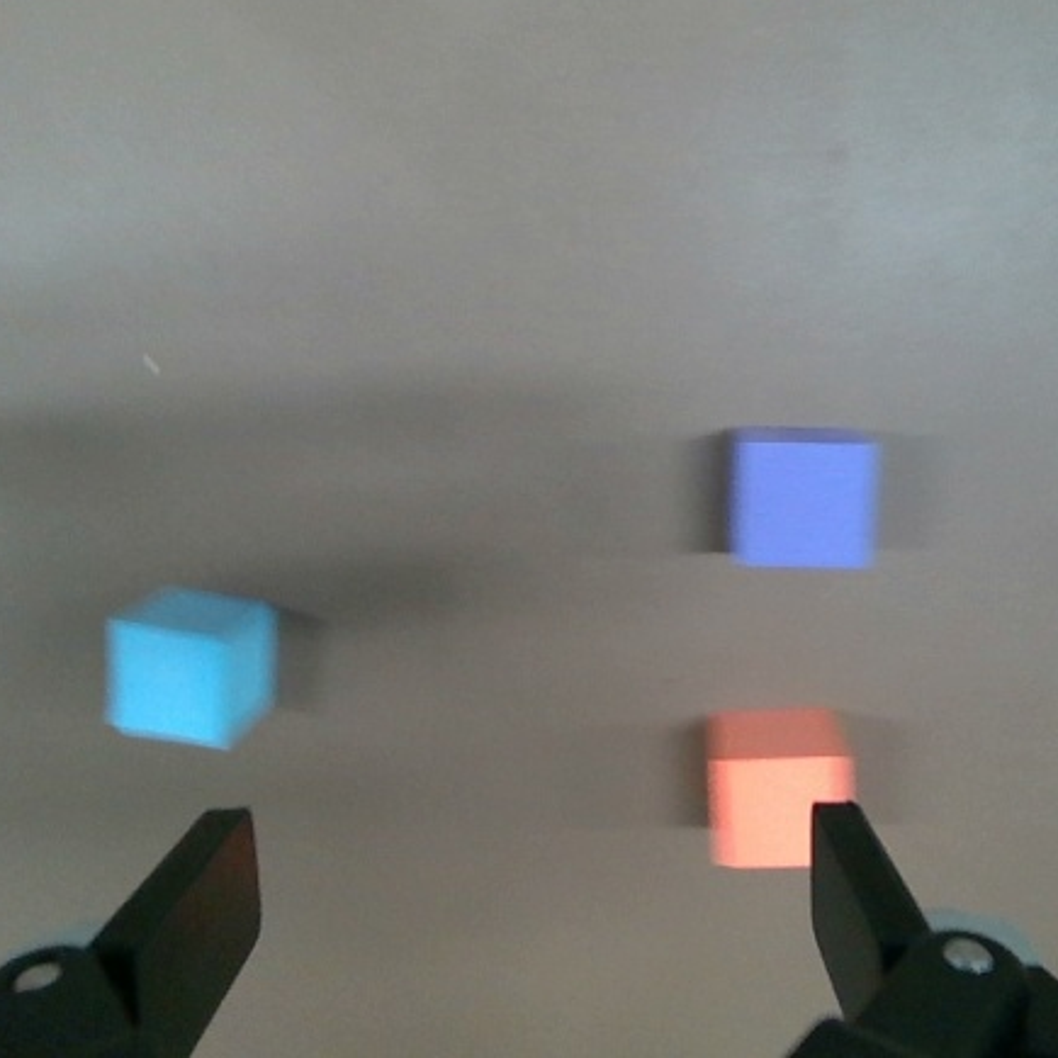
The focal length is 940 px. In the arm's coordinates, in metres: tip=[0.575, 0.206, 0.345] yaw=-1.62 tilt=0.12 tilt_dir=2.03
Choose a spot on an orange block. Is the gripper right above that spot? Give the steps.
Orange block: pixel (777, 760)
Going straight down, the gripper lands at: (639, 477)
Gap right in the picture ≈ 0.072 m
Gap up in the picture ≈ -0.134 m
Picture right, in the arm's axes = (cos(yaw), sin(yaw)) = (cos(-1.62), sin(-1.62)) = (-0.049, -0.999)
Picture up, in the arm's axes = (-sin(yaw), cos(yaw)) = (0.999, -0.049)
Move = gap right × picture right + gap up × picture up = 0.072 × (-0.049, -0.999) + (-0.134) × (0.999, -0.049) = (-0.137, -0.065) m
Goal = tip + move = (0.575, 0.206) + (-0.137, -0.065) = (0.438, 0.141) m
Length of the move = √((-0.137)² + (-0.065)²) = 0.152 m
Lined up (within 0.02 m)? 0.152 ≥ 0.02, so no
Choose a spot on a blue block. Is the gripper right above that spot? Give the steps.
Blue block: pixel (193, 655)
Going straight down, the gripper lands at: (639, 477)
Gap right in the picture ≈ -0.223 m
Gap up in the picture ≈ -0.083 m
Picture right, in the arm's axes = (cos(yaw), sin(yaw)) = (cos(-1.62), sin(-1.62)) = (-0.049, -0.999)
Picture up, in the arm's axes = (-sin(yaw), cos(yaw)) = (0.999, -0.049)
Move = gap right × picture right + gap up × picture up = -0.223 × (-0.049, -0.999) + (-0.083) × (0.999, -0.049) = (-0.072, 0.227) m
Goal = tip + move = (0.575, 0.206) + (-0.072, 0.227) = (0.503, 0.433) m
Length of the move = √((-0.072)² + 0.227²) = 0.238 m
Lined up (within 0.02 m)? 0.238 ≥ 0.02, so no
